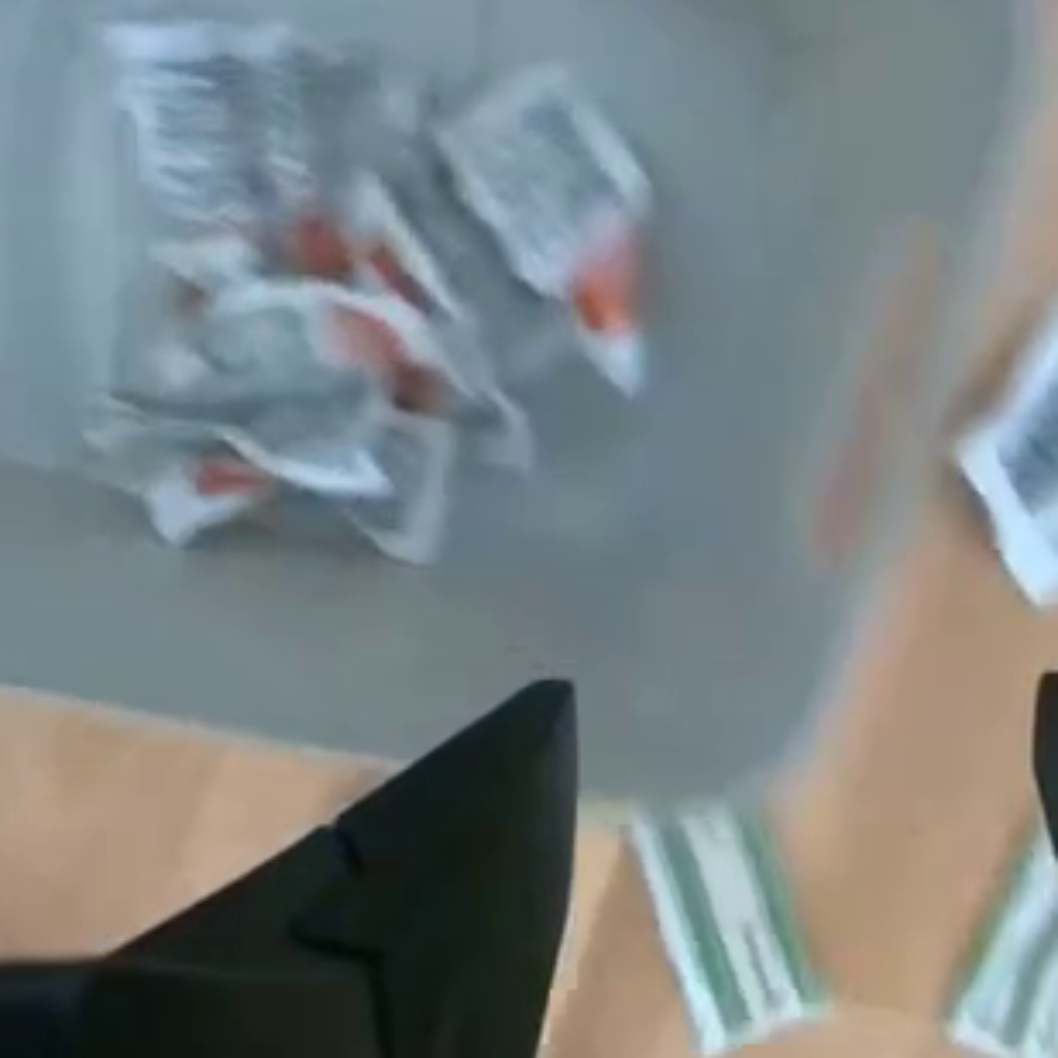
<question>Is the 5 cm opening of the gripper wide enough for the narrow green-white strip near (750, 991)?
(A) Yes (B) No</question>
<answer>(A)</answer>
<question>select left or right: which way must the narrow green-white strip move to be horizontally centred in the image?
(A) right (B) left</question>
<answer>(B)</answer>
